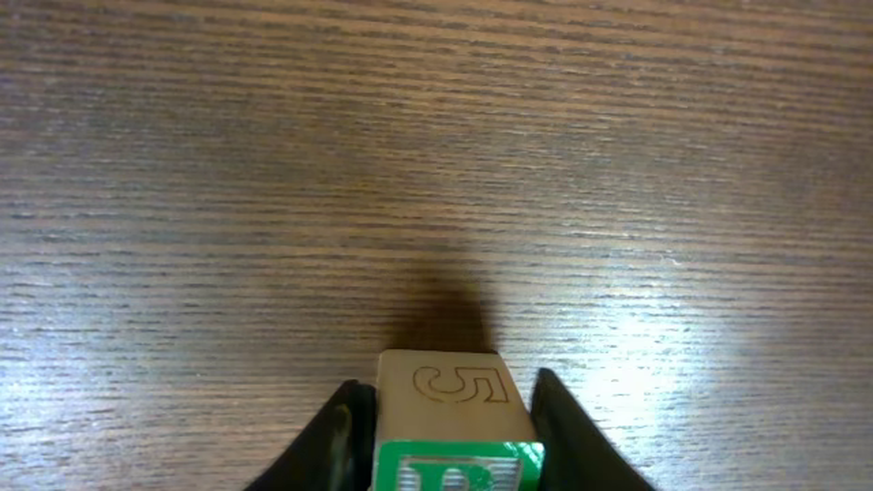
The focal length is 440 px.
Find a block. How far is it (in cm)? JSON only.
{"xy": [456, 435], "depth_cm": 8.0}
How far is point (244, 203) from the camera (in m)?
0.095
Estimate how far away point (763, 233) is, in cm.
11.1
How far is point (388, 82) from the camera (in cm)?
9.1
